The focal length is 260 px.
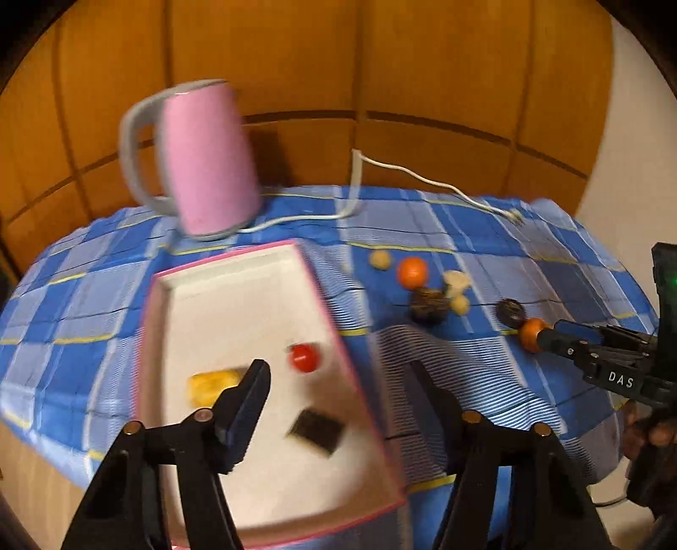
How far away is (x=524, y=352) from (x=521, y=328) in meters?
0.029

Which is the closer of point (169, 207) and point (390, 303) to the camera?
point (390, 303)

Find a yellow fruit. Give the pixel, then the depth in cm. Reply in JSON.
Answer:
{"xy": [211, 383], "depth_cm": 18.1}

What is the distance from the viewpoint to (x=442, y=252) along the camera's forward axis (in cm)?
36.8

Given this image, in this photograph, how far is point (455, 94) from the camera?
371mm

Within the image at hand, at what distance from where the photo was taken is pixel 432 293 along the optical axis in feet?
0.874

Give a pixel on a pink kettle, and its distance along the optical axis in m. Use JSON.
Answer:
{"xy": [207, 156], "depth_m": 0.279}

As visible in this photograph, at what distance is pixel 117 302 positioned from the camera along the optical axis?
278 millimetres

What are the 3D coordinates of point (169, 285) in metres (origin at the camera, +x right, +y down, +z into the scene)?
(-0.215, -0.012, 0.285)

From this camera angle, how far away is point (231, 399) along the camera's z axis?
0.266 ft

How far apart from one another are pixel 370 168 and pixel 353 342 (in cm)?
40.5

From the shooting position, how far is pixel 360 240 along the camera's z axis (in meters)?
0.368

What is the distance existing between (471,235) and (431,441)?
1.378 ft

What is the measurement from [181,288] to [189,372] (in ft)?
0.412

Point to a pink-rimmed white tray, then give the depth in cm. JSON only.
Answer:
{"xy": [237, 271], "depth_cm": 30.7}

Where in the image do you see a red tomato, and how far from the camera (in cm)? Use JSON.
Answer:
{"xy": [304, 356], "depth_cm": 20.9}

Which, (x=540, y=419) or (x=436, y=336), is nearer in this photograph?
(x=540, y=419)

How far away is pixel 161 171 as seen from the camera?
280 millimetres

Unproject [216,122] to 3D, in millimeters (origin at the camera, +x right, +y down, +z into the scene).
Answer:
(-156, -226, 258)

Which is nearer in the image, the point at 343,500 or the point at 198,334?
the point at 343,500

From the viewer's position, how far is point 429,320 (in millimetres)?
262
